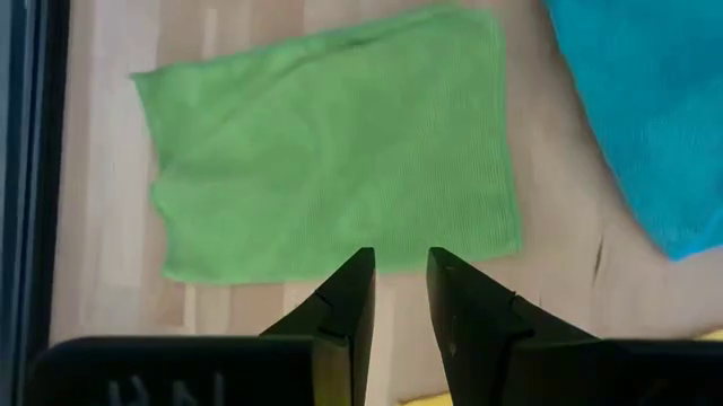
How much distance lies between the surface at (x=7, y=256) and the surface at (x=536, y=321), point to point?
18.2 inches
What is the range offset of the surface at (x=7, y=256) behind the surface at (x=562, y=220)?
3.1 inches
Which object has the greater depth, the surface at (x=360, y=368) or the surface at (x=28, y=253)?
the surface at (x=28, y=253)
